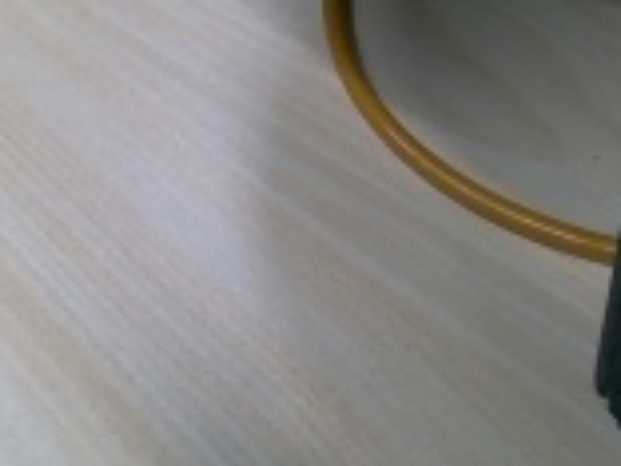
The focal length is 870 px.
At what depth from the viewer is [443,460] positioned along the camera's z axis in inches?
6.32

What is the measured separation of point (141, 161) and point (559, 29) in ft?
0.349

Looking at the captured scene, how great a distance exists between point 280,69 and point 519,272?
7.6 cm

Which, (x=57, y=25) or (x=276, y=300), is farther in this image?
(x=57, y=25)

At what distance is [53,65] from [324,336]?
0.336 feet

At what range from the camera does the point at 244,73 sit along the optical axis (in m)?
0.213

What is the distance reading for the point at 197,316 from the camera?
0.177 metres

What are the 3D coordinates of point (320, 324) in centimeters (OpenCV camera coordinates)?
(0.1, 1.8, 17.5)

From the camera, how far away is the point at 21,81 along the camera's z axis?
21.3 centimetres

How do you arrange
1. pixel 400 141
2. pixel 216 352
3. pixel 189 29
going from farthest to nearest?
pixel 189 29 > pixel 400 141 > pixel 216 352

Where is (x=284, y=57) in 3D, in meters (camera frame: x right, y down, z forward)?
(-0.007, -0.044, 0.215)

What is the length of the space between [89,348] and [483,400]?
7.7 cm

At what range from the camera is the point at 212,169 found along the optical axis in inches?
7.75

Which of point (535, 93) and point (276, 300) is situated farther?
point (535, 93)

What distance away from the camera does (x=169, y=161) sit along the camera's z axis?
198 millimetres

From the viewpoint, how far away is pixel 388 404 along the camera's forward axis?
0.546 ft

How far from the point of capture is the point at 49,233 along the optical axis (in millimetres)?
188

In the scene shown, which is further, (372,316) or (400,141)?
(400,141)

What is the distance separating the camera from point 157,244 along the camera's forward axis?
7.32 inches

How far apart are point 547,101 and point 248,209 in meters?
0.073

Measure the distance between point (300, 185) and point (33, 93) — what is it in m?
0.074

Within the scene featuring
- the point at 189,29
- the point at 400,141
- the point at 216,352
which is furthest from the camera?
the point at 189,29

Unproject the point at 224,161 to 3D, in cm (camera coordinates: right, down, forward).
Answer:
(-2.0, -1.7, 19.8)
